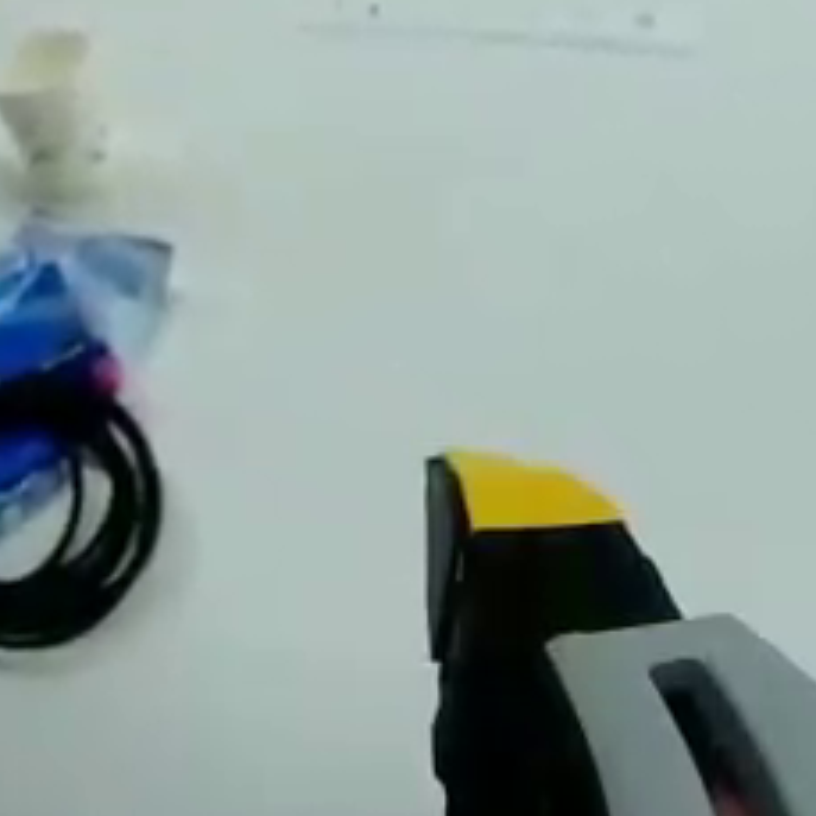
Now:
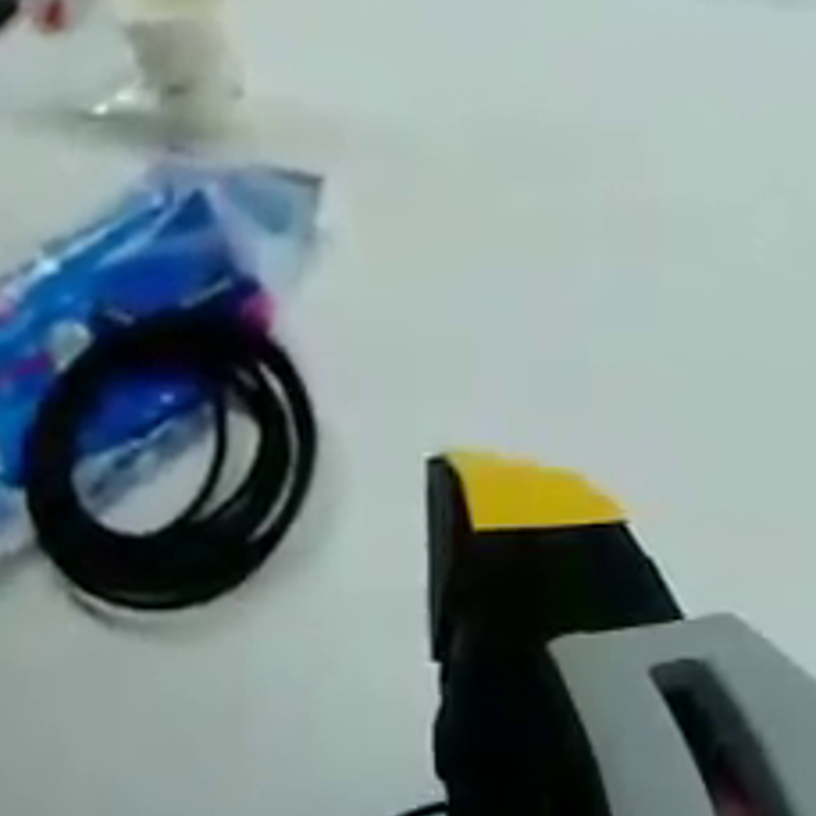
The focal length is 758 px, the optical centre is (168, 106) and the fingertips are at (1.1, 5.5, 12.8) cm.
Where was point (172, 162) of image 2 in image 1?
[36, 226]
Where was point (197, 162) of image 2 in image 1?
[59, 226]
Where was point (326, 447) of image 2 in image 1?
[171, 500]
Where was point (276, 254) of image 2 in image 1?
[127, 319]
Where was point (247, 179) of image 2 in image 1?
[102, 247]
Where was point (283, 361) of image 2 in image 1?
[130, 422]
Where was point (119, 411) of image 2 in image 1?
out of view
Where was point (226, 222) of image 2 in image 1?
[79, 291]
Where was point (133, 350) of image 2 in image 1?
out of view
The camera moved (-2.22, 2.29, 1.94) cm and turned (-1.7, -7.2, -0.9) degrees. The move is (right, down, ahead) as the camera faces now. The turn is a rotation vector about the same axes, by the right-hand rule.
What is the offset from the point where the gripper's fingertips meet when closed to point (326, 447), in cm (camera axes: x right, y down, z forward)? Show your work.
Match in image 1: (171, 500)
Lens distortion: too large to triangulate
Depth ≈ 24.5 cm
Right of the camera ≈ 5.6 cm
Down from the camera ≈ 12.1 cm
Offset = (right, down, depth) − fingertips = (5.6, 12.1, 24.5) − (1.1, 5.5, 12.8) = (4.5, 6.6, 11.7) cm
Between the fingers? no
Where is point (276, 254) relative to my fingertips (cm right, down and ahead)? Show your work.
Match in image 1: (127, 319)
Lens distortion: small
With the camera's turn undone = (127, 319) rotated by (1.7, 7.2, 0.9) degrees = (219, 295)
Parallax in x = 219 − 276 = -57 px
Pixels from centre = 219 − 168 = 51 px
Depth = (focal length × move right − pixels from centre × move ahead) ÷ parallax = (758 × (-2.22) − 51 × 1.94) ÷ (-57) = (-1682.76 − 98.94) ÷ (-57) = -1781.7 ÷ (-57) = 31.3 cm
Right of the camera = (x − centre x) × depth ÷ focal length = (276 − 168) × 31.3 ÷ 758 = 4.5 cm
Down from the camera = (y − centre y) × depth ÷ focal length = (254 − 106) × 31.3 ÷ 758 = 6.1 cm
Offset = (right, down, depth) − fingertips = (4.5, 6.1, 31.3) − (1.1, 5.5, 12.8) = (3.4, 0.6, 18.5) cm
Between the fingers? no
